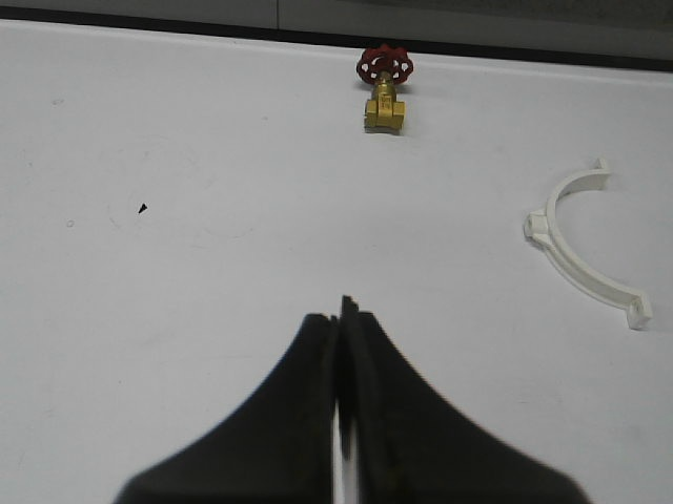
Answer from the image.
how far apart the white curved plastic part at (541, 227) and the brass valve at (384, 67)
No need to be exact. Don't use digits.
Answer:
twenty-one centimetres
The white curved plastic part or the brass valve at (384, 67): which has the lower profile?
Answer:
the white curved plastic part
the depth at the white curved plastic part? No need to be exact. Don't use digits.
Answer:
forty centimetres
